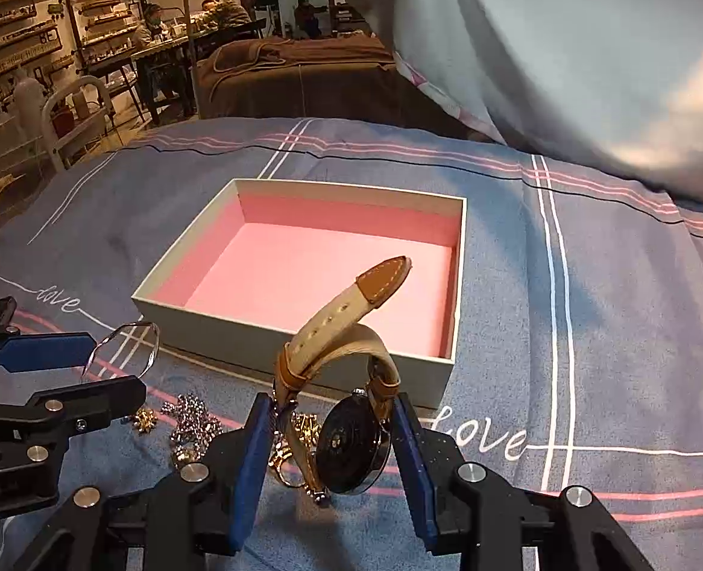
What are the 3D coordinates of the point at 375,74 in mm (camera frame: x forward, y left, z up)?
(993, -79, 640)

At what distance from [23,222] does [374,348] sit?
563 millimetres

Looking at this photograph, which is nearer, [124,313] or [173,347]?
[173,347]

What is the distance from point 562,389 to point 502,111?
1.445 ft

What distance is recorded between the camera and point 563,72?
354 millimetres

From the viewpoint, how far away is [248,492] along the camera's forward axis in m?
0.074

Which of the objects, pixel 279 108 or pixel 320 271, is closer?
pixel 320 271

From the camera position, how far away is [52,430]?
8.4 centimetres

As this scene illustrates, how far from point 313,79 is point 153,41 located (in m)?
2.927

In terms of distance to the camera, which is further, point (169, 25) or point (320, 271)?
point (169, 25)

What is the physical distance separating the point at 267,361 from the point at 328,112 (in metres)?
1.037

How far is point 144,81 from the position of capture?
8.827 ft

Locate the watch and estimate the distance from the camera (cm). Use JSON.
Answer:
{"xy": [352, 448], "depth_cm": 12.2}

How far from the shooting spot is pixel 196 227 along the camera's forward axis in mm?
266

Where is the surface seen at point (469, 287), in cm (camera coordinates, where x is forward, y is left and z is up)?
(27.0, -8.9, -0.1)

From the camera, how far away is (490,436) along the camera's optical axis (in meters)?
0.189

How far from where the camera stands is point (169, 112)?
2913mm

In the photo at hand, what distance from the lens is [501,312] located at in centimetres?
25.3
